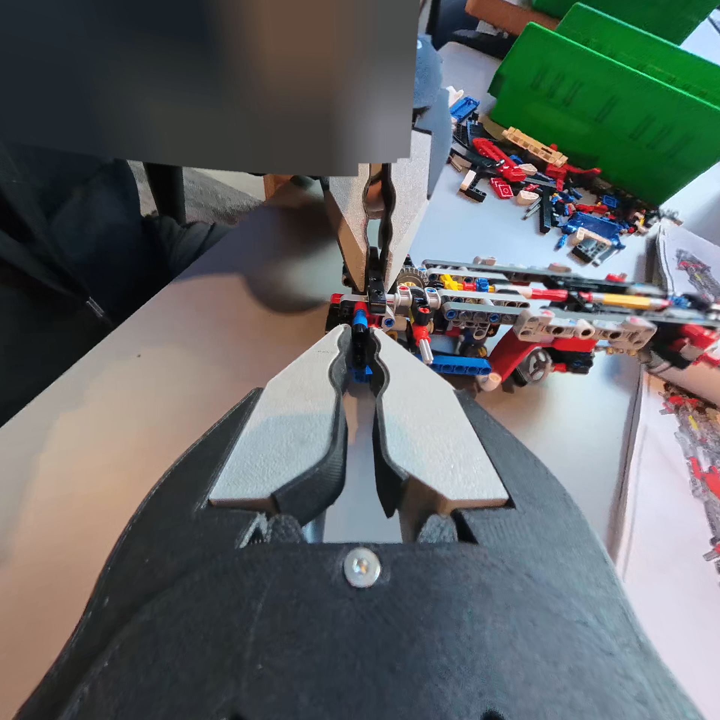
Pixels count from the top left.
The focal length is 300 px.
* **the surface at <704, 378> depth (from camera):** 9.3 in.
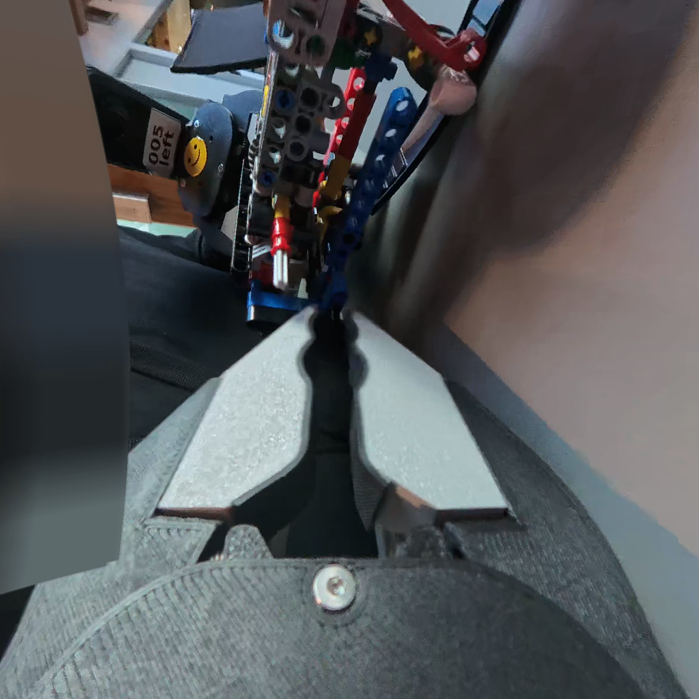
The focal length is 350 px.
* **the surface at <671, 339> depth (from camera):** 2.5 in.
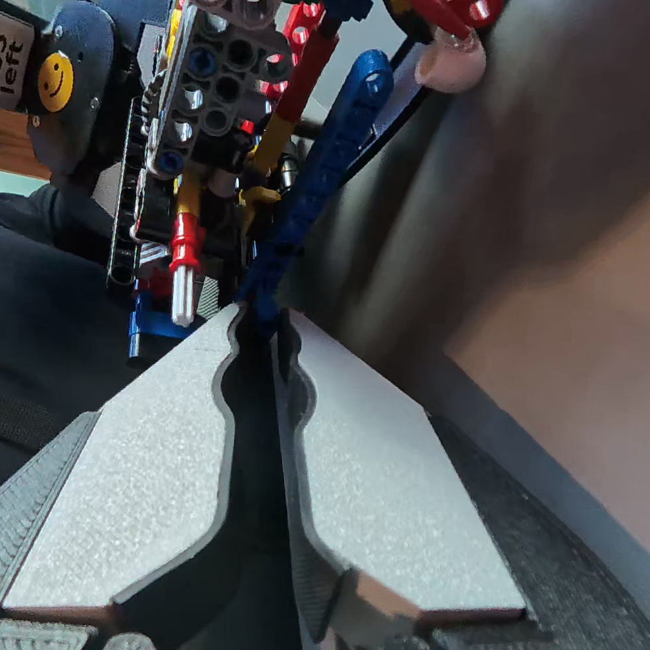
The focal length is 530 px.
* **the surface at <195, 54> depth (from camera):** 4.1 in.
